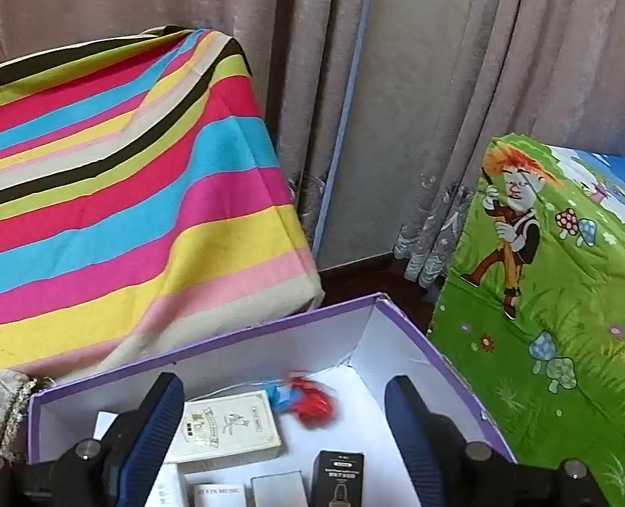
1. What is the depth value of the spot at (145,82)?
approximately 535 mm
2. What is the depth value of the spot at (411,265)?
approximately 1115 mm
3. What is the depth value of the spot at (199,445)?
approximately 237 mm
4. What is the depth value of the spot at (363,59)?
approximately 652 mm
